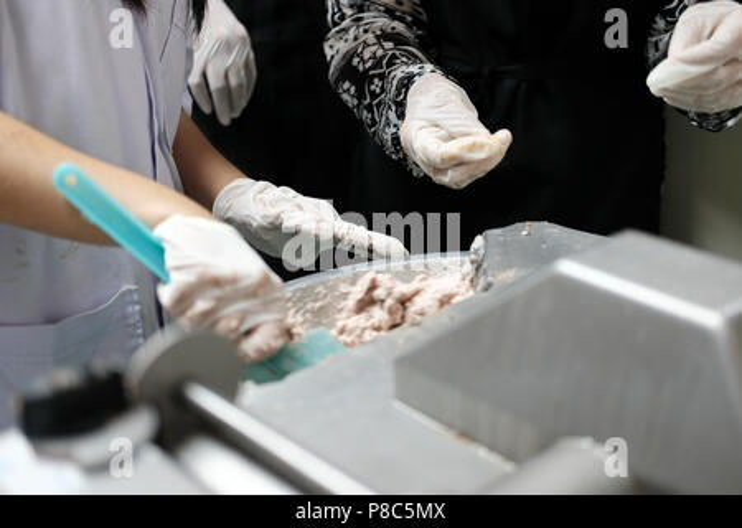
[request] How far back from the lens is the teal plastic scraper located at (154, 263) in mm?
[reply] 1003 mm
[request] Camera distance of the disposable glove located at (295, 220) in mm?
[reply] 1232 mm
[request] farther from camera: the spot at pixel (416, 37) than the spot at pixel (714, 65)?
[reply] Yes
[request] What distance is there between the spot at pixel (493, 269) and the teal plastic scraper located at (154, 263) in mm?
[reply] 312 mm
